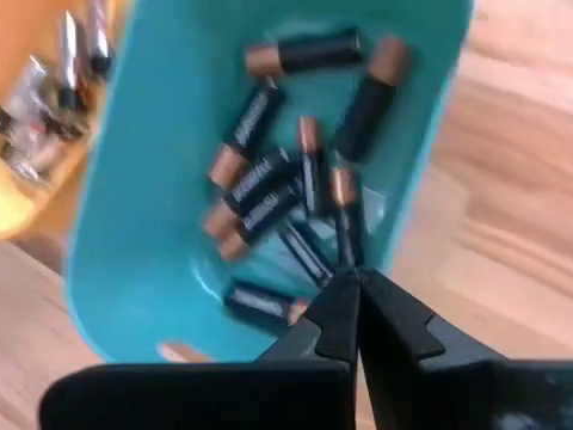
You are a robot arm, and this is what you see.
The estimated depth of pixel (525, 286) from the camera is 13.6 centimetres.
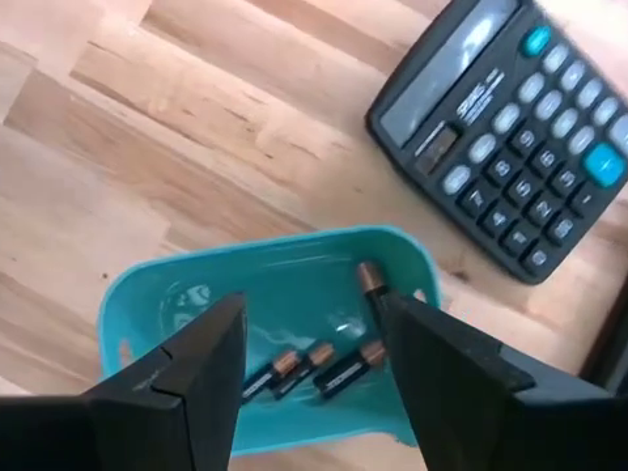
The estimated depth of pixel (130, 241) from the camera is 24.7 centimetres.
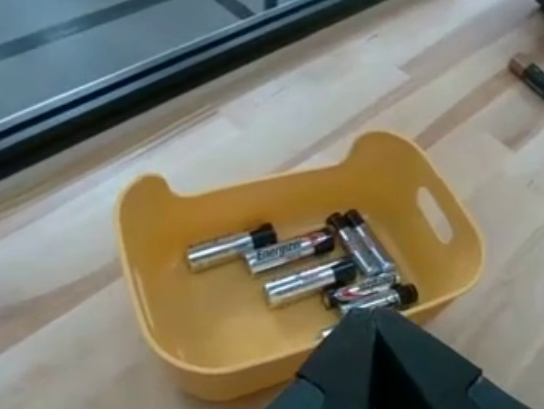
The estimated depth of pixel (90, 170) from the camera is 32.0 centimetres.
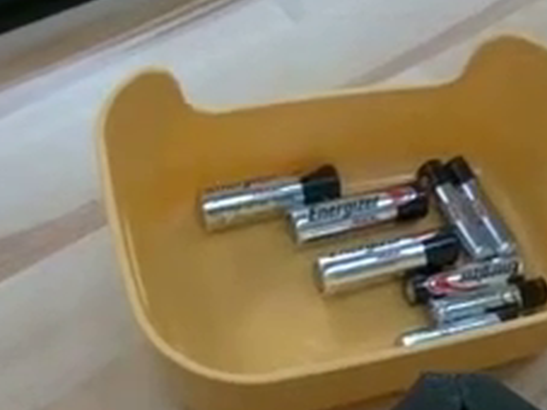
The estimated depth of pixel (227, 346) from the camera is 24.4 centimetres.
